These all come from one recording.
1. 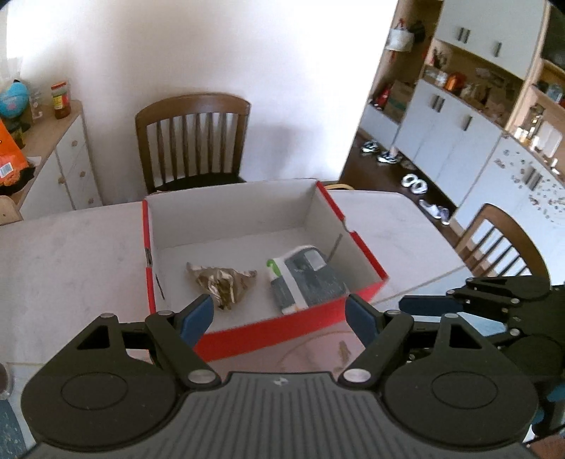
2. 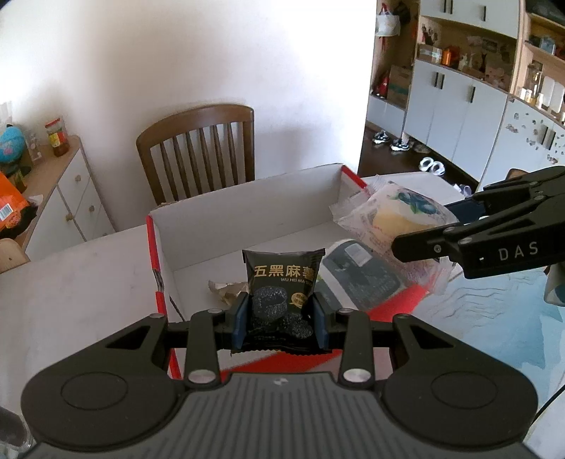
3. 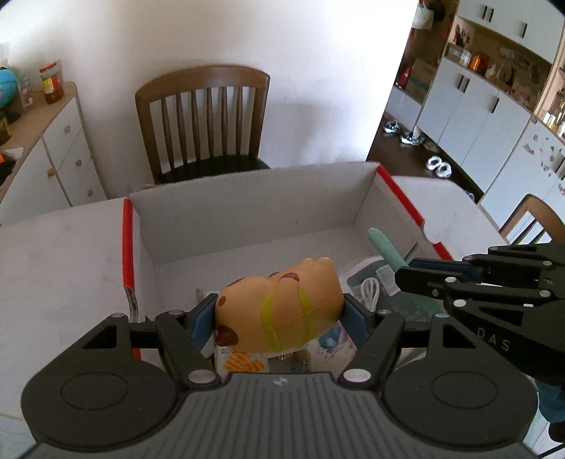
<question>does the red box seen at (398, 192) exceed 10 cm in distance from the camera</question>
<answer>Yep</answer>
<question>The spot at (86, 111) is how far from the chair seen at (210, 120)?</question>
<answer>48.7 cm</answer>
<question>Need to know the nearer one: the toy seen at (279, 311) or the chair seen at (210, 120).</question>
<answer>The toy</answer>
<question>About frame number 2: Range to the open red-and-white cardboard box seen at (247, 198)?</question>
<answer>34.0 cm</answer>
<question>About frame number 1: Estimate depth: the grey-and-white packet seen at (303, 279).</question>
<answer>37.3 cm</answer>
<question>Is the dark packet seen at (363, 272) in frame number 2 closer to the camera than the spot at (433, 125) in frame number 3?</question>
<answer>Yep</answer>
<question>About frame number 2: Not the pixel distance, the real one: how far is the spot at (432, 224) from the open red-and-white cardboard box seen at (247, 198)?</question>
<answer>23.7 cm</answer>
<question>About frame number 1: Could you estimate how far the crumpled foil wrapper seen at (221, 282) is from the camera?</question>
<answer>34.5 cm</answer>
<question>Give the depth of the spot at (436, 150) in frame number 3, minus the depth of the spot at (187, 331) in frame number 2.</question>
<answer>202.9 cm</answer>
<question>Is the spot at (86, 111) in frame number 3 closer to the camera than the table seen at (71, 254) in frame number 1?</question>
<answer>Nope</answer>
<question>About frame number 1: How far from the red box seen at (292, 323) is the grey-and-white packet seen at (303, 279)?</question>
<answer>9.7 cm</answer>
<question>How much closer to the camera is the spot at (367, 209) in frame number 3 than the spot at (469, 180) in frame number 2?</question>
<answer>152.4 cm</answer>
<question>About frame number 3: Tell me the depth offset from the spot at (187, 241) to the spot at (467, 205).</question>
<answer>19.1 cm</answer>
